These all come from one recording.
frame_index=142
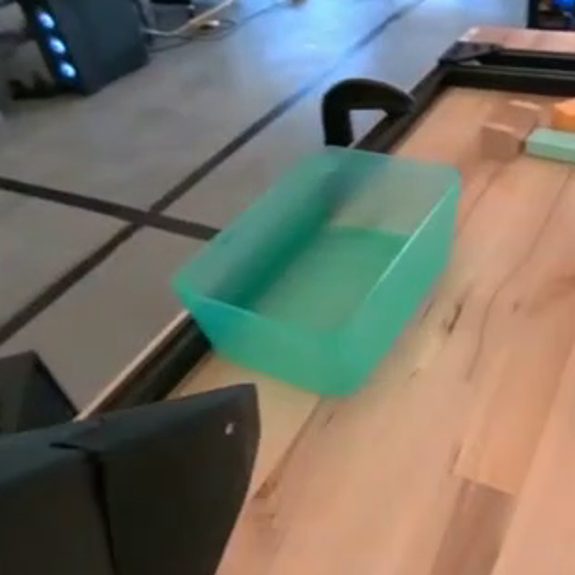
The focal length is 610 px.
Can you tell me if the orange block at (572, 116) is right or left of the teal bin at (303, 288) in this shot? right
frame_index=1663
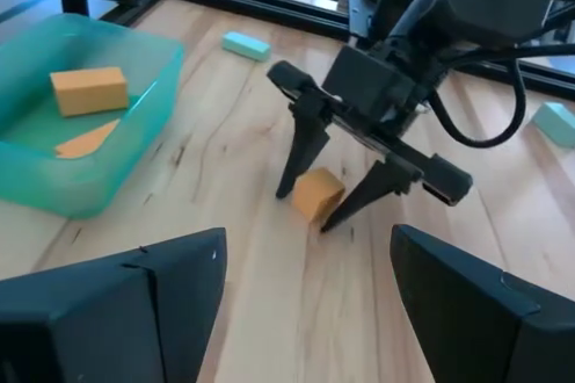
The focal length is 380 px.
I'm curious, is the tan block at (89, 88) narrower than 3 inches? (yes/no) yes
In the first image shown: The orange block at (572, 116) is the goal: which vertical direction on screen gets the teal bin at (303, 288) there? up
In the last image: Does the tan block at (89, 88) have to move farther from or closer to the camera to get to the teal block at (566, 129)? farther
